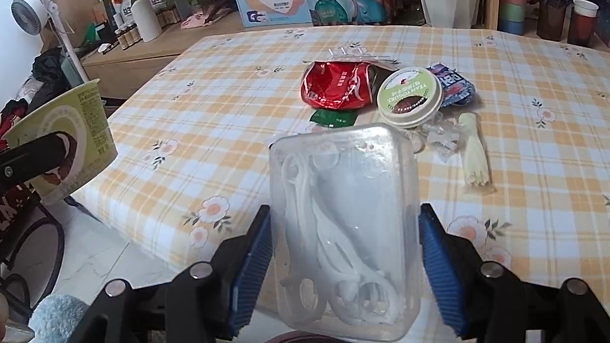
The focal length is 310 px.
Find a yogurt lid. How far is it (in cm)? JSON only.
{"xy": [410, 94], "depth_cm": 37.1}
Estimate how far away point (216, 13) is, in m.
1.026
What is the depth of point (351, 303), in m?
0.105
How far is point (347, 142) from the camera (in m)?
0.117
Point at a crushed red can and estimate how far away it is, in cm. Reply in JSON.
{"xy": [330, 83], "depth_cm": 42.5}
